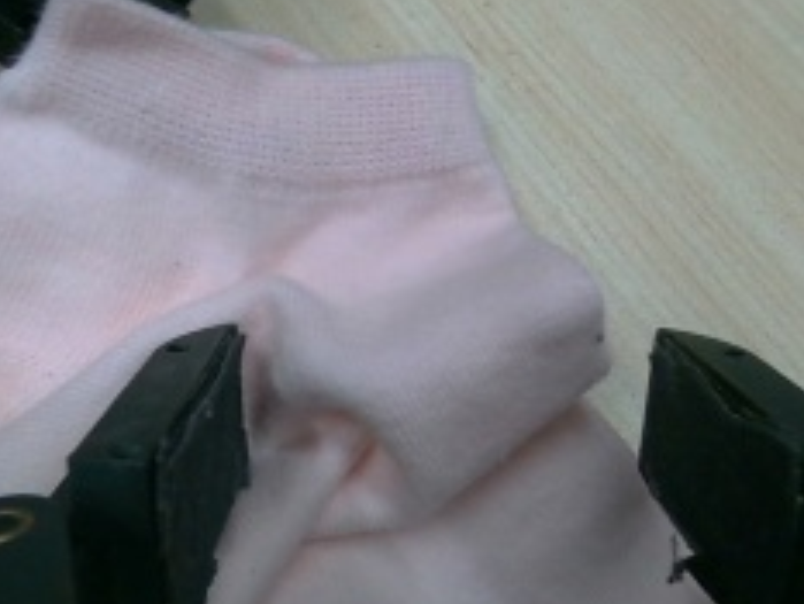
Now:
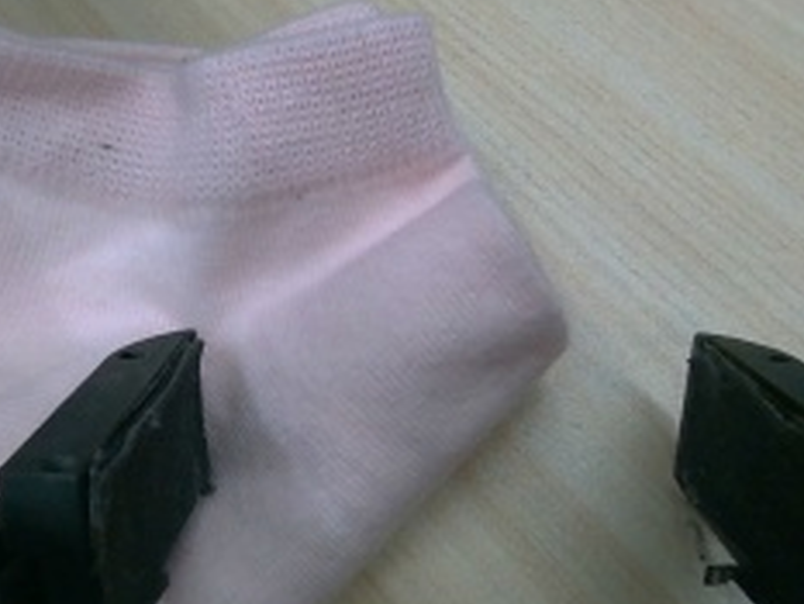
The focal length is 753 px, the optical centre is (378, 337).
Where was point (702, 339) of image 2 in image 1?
on the gripper
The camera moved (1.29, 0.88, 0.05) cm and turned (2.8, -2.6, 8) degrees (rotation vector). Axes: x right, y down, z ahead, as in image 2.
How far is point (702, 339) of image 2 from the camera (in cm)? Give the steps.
In image 1: it moves with the camera, so can't triangulate
Depth ≈ 8.5 cm
